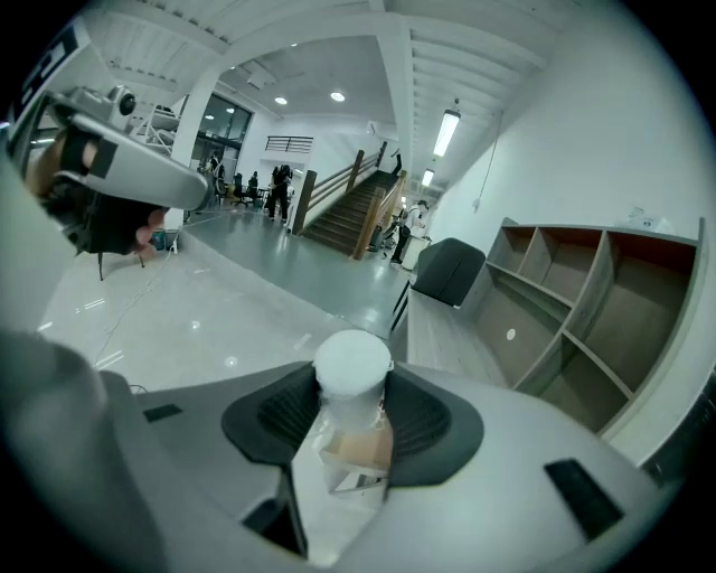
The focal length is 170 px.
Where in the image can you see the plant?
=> This image doesn't seem to have a plant in it.
Give the pixel coordinates of a white-capped bottle.
=> [355, 386]
Now find how far the spot at [398, 353] is from the spot at [439, 161]. I need it in m. Roughly is fine.
=> 4.0 metres.
Estimate the camera's range to the spot at [229, 322]. I need it in m. Roughly is fine.
=> 1.1 metres.
